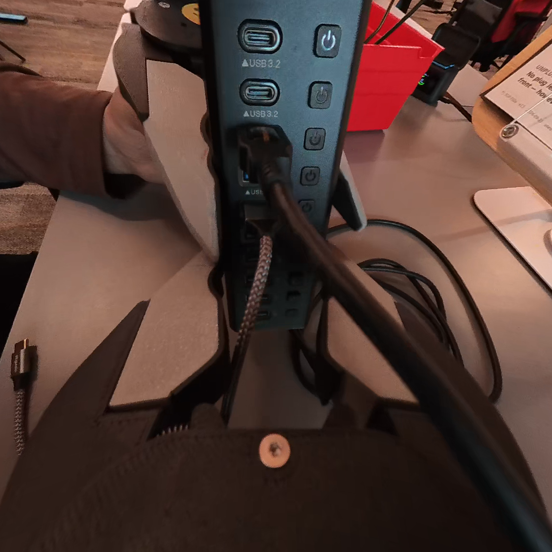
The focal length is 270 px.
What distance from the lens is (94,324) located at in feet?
0.602

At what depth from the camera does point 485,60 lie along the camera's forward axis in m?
1.952

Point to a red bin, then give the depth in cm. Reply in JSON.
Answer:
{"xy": [392, 89], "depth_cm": 32.6}

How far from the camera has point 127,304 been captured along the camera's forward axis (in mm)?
194

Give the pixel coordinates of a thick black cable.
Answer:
(351, 294)

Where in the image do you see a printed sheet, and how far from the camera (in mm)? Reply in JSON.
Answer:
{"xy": [545, 96], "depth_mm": 230}

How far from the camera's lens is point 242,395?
0.575 ft

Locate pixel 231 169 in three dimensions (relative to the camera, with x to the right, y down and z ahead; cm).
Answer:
(-1.6, -3.8, 9.4)

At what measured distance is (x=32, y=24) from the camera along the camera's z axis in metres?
1.983

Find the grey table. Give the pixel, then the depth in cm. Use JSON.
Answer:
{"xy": [94, 260], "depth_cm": 20.9}

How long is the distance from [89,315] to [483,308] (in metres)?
0.324

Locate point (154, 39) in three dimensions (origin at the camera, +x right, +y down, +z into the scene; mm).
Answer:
(-59, -114, 123)

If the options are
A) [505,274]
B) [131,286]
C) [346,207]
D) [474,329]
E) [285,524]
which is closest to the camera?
[285,524]

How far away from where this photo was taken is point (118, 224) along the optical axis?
0.230 m

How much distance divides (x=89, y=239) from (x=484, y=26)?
287.0 cm

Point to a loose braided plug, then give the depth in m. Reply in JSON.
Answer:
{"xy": [22, 363], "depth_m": 0.160}

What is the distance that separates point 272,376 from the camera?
0.605 feet

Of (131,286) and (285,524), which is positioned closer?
(285,524)

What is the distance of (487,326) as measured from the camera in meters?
0.234

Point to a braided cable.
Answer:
(258, 280)

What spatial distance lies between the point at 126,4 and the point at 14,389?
0.713 meters

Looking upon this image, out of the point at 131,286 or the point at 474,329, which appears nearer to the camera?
the point at 131,286

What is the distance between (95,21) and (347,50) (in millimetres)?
3383
